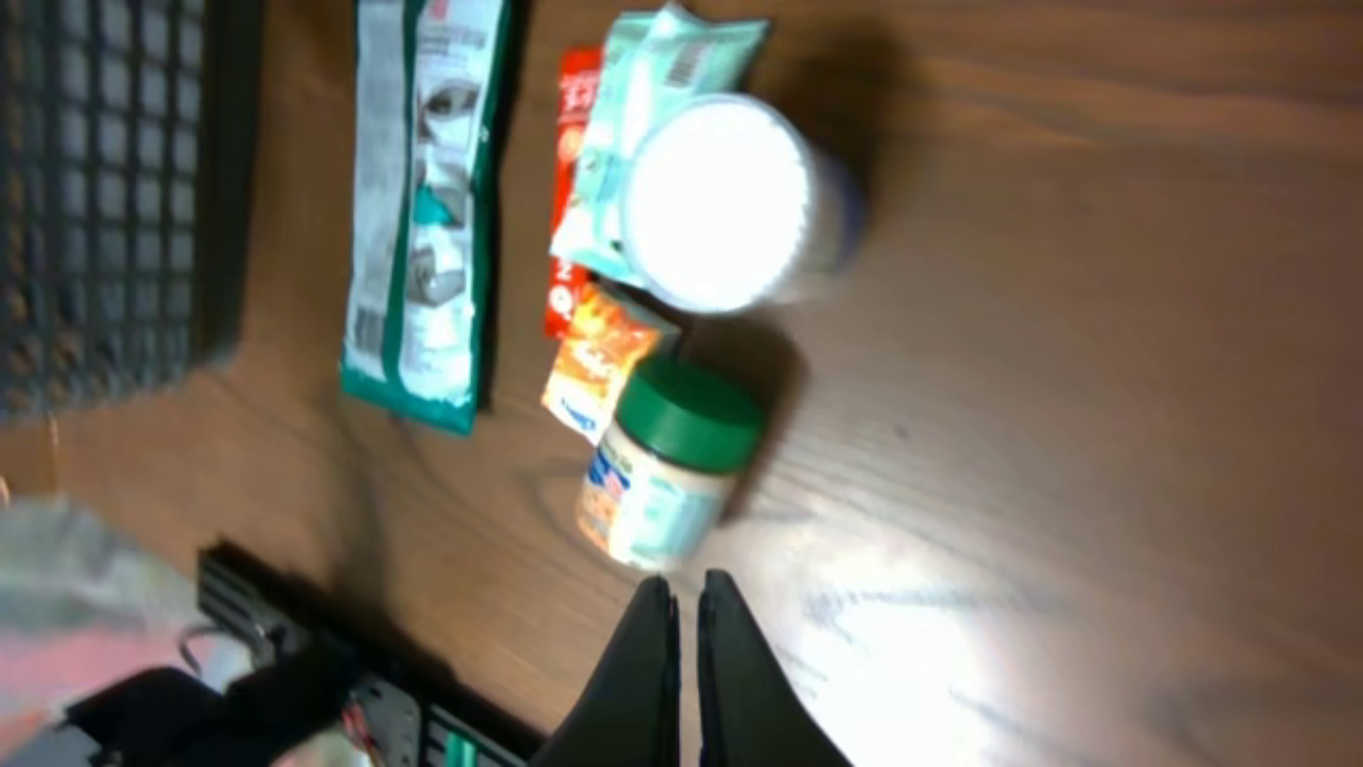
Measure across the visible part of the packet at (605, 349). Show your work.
Physical size ≈ 7.4 cm
Endpoints: (558, 416), (637, 305)
Apparent size = √((637 - 558)² + (416 - 305)²) = 136 px
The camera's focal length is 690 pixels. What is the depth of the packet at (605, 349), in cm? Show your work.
Distance from the camera = focal length · physical size / apparent size = 690 · 7.4 / 136 = 37.5 cm
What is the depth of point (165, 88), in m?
0.456
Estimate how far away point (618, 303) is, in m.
0.347
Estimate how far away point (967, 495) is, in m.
0.296
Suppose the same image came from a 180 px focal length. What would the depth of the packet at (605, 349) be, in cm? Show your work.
Distance from the camera = focal length · physical size / apparent size = 180 · 7.4 / 136 = 9.8 cm
